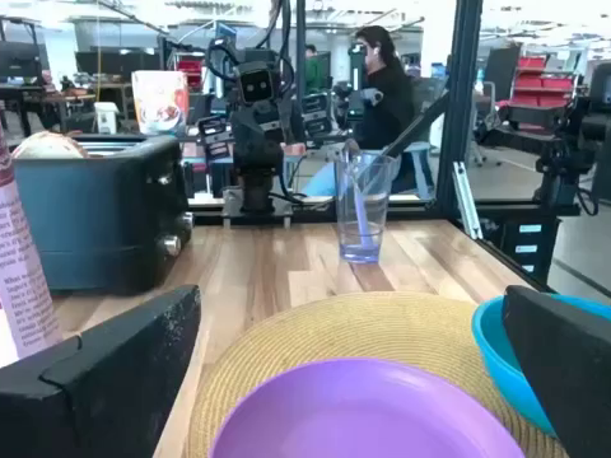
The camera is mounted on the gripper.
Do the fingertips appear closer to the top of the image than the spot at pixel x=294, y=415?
Yes.
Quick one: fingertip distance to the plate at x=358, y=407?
9.7 inches.
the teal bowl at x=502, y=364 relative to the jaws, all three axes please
Right by 4.6 inches; down by 5.0 inches; forward by 5.5 inches.
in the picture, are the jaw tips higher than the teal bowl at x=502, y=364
Yes.
